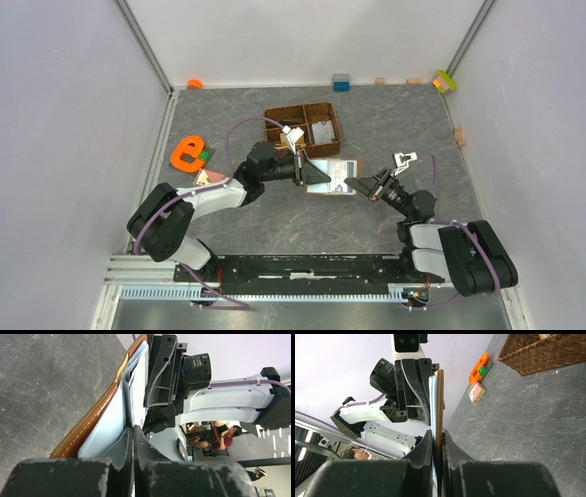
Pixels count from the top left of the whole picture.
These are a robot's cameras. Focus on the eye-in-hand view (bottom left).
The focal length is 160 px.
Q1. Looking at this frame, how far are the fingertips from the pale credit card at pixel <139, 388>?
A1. 4 centimetres.

